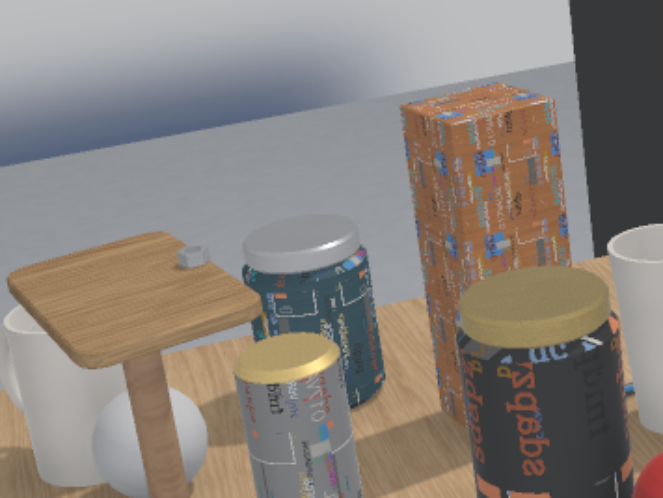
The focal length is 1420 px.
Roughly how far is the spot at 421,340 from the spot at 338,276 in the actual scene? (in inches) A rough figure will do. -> The actual distance between the spot at 421,340 and the spot at 338,276 is close to 6 in.
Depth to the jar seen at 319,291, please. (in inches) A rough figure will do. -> The camera sees the jar seen at 319,291 at a depth of 36 in.
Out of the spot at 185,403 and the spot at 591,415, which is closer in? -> Of the spot at 185,403 and the spot at 591,415, the one in front from the camera's view is the spot at 591,415.
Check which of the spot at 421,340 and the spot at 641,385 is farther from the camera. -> Between the spot at 641,385 and the spot at 421,340, the one that lies farther from the camera is the spot at 421,340.
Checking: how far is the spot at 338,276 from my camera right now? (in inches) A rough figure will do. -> From where the picture was taken, the spot at 338,276 is about 36 in away.
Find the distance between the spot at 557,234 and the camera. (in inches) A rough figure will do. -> The camera sees the spot at 557,234 at a depth of 33 in.
